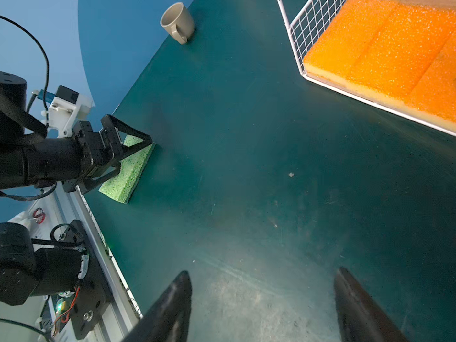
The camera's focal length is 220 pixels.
<question>What's the grasp width for the beige mug (millimeters)? Leave out the unit.</question>
<answer>76</answer>
<question>Which object, the green sponge or the beige mug, has more distance to the camera?</question>
<answer>beige mug</answer>
